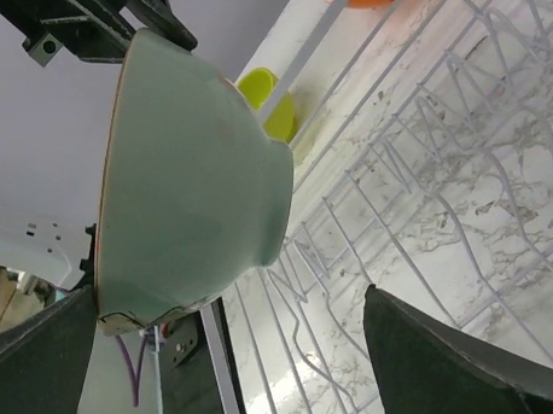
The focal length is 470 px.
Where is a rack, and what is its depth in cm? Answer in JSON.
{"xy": [459, 185], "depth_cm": 33.4}
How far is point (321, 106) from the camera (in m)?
0.50
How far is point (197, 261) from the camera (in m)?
0.15
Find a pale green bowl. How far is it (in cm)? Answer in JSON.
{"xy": [196, 197], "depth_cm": 14.4}
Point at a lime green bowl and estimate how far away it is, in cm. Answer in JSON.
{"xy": [260, 81], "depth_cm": 53.5}
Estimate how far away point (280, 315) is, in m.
0.46
